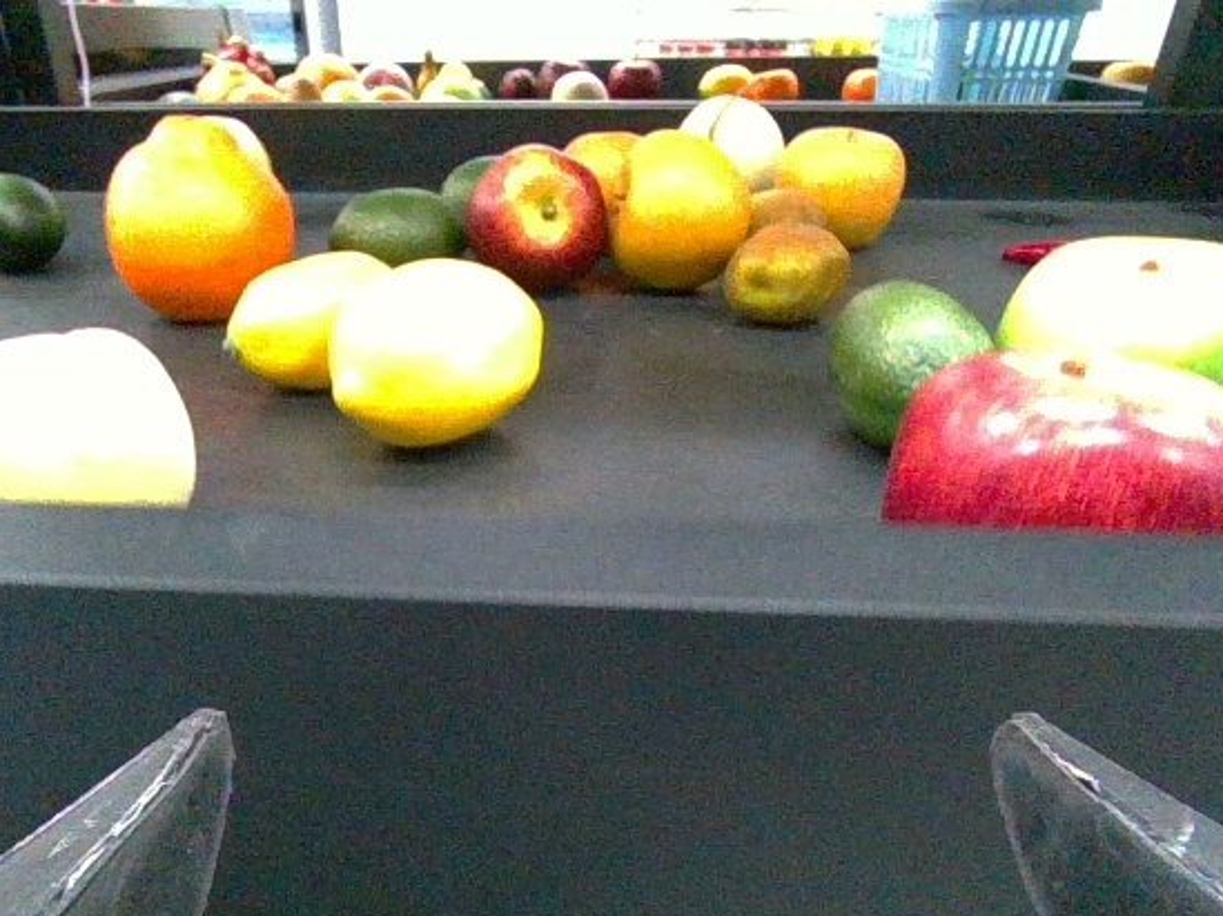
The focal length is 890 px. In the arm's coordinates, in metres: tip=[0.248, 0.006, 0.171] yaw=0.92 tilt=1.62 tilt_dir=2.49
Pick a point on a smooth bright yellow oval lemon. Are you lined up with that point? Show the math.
Smooth bright yellow oval lemon: at (437, 353)
Where the gripper would land if lowered straight down: below the picture
Gap right in the picture ≈ -0.043 m
Gap up in the picture ≈ 0.228 m
Picture right, in the arm's axes = (cos(yaw), sin(yaw)) = (cos(0.92), sin(0.92)) = (0.606, 0.796)
Picture up, in the arm's axes = (-sin(yaw), cos(yaw)) = (-0.796, 0.606)
Move = gap right × picture right + gap up × picture up = -0.043 × (0.606, 0.796) + 0.228 × (-0.796, 0.606) = (-0.208, 0.104) m
Goal = tip + move = (0.248, 0.006) + (-0.208, 0.104) = (0.040, 0.110) m
Length of the move = √((-0.208)² + 0.104²) = 0.233 m
Lined up (within 0.02 m)? 0.233 ≥ 0.02, so no
